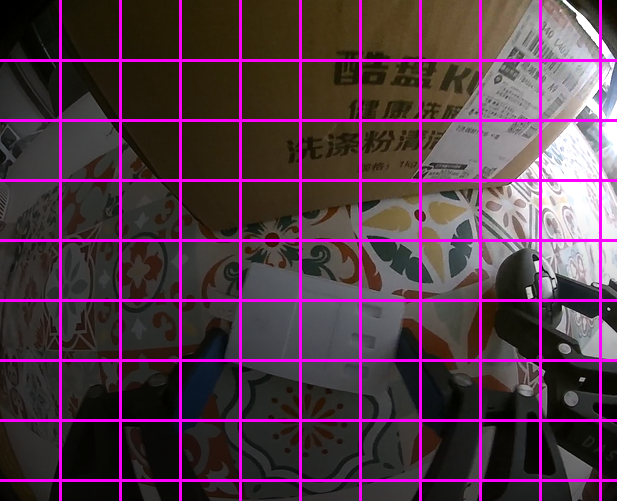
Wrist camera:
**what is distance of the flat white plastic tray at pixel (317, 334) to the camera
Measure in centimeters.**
10.3 cm, roughly.

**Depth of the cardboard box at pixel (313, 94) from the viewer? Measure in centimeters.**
Close to 6.4 cm.

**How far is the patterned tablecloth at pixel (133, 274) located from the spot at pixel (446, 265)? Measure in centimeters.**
19.8 cm or so.

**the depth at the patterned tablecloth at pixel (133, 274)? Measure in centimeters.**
I'd say 13.2 cm.

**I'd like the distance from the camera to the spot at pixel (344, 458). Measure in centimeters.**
Maybe 9.5 cm.

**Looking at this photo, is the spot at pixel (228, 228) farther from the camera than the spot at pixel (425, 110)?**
Yep

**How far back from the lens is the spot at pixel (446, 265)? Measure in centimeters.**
It's roughly 13.2 cm from the lens.

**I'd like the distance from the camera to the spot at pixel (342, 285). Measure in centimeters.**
The spot at pixel (342, 285) sits about 11.1 cm away.

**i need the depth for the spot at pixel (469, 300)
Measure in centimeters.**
12.4 cm, roughly.

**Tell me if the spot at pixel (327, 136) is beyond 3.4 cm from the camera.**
Yep

